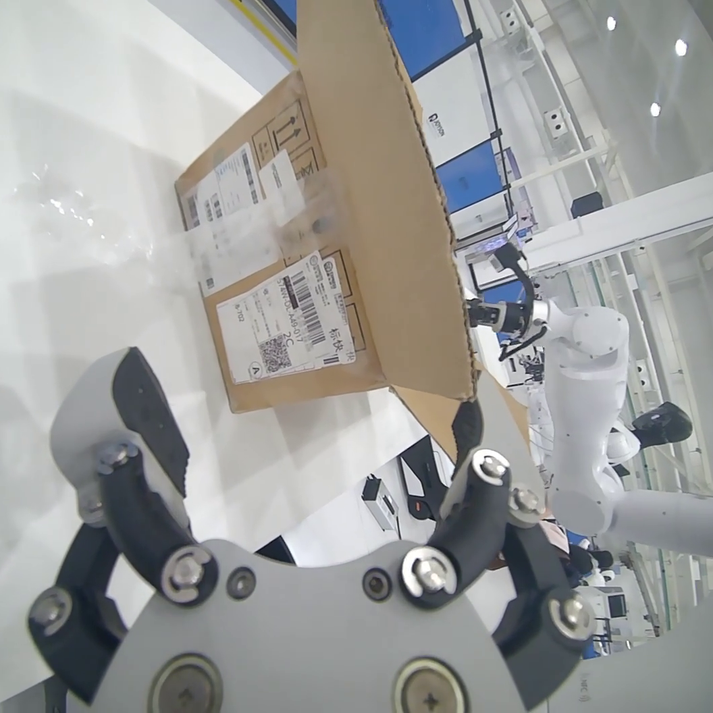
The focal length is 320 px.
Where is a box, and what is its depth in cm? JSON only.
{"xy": [344, 119], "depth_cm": 16.8}
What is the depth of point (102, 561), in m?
0.074
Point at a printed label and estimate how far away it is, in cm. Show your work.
Location: (290, 325)
Edges: (273, 277), (294, 372)
Span in the image = √((294 − 273)² + (372 − 277)²) = 97 px
Actual span ≈ 7.6 cm
Distance = focal length × actual span / span in the image = 320 × 7.6 / 97 = 25.1 cm
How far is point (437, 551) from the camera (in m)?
0.062
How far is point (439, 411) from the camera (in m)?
0.236
